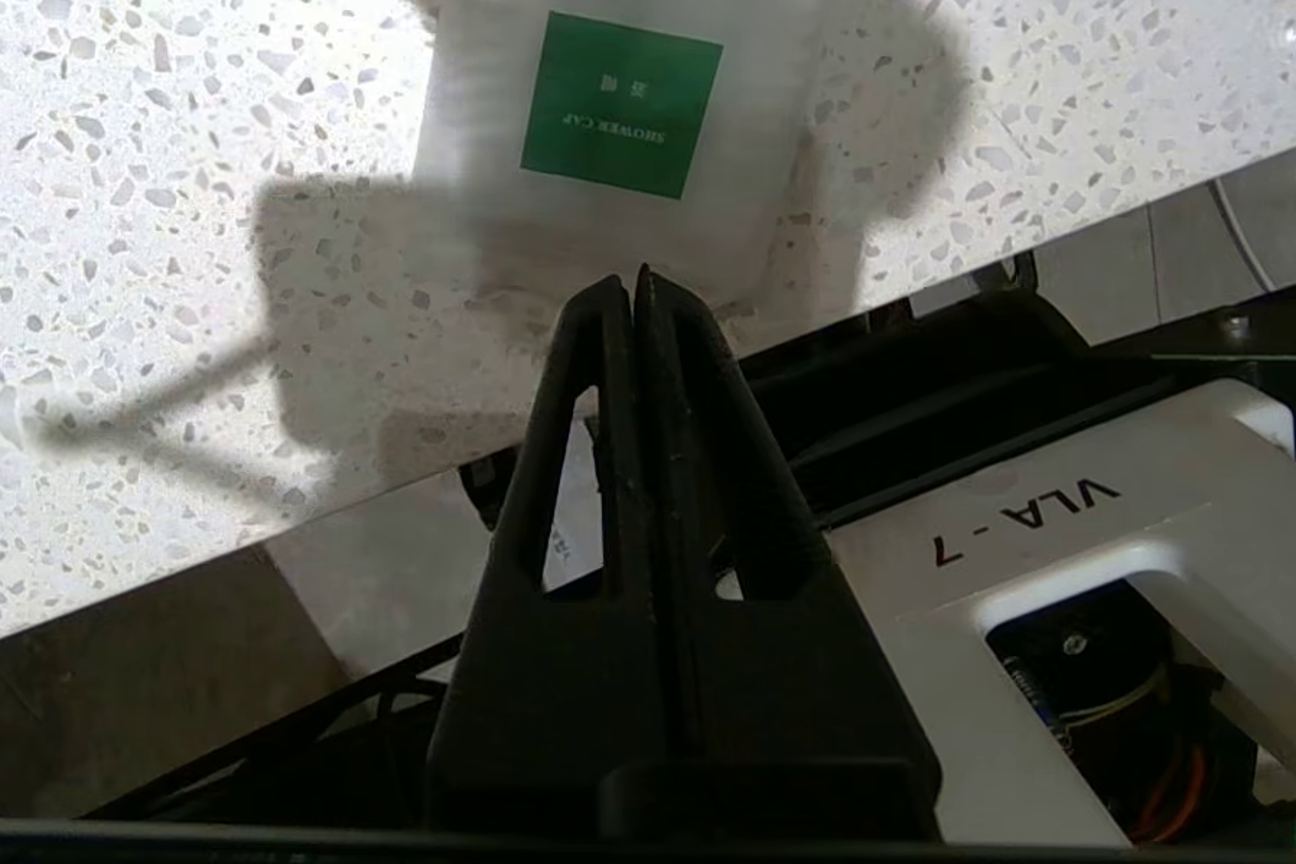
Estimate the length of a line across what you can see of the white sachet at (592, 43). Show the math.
Physical size ≈ 6.3 cm
Edge pixels: (441, 22), (812, 76)
Apparent size = sqrt((812 - 441)^2 + (76 - 22)^2) = 375 px
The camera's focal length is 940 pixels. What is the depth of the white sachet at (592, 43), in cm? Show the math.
Depth = focal length * physical size / apparent size = 940 * 6.3 / 375 = 15.8 cm
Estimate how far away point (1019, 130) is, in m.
0.181
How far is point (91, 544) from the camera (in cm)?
20.1
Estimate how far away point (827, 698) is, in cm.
7.5
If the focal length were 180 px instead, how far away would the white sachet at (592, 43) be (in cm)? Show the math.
Depth = focal length * physical size / apparent size = 180 * 6.3 / 375 = 3.0 cm
